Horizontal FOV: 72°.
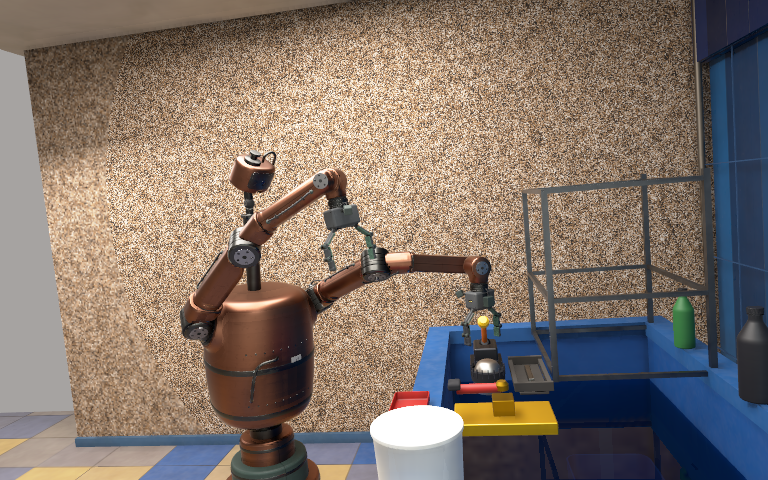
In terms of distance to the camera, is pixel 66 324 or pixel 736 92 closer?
pixel 736 92

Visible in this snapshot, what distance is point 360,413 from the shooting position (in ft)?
11.074

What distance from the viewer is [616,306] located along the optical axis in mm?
3078

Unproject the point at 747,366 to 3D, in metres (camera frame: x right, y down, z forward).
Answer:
(0.989, 0.344, 1.446)

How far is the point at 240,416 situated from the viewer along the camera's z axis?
188.7cm

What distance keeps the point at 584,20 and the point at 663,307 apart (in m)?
1.682

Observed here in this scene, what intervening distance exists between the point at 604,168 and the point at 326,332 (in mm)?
1927

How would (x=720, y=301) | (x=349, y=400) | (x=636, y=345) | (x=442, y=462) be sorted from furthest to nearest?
(x=349, y=400) > (x=720, y=301) > (x=636, y=345) > (x=442, y=462)

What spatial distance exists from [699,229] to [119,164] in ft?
11.658

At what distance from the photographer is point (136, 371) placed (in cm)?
359.0

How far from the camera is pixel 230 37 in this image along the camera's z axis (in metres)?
3.277

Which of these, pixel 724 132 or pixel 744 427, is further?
pixel 724 132

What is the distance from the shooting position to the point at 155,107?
11.135 ft

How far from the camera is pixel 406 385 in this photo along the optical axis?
3.313m

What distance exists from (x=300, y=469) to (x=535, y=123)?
2.202 meters

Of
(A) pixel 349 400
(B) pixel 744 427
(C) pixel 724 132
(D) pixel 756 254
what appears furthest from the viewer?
(A) pixel 349 400

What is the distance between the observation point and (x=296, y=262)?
3.347 meters

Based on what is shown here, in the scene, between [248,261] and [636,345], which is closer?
[248,261]

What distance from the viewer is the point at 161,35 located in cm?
334.3

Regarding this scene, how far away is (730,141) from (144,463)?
151.56 inches

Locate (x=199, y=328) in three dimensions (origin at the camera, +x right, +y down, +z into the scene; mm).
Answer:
(-622, 298, 1792)

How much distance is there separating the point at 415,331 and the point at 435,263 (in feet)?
4.862

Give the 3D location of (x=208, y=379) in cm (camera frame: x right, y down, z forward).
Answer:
(-64.2, 51.0, 194.2)
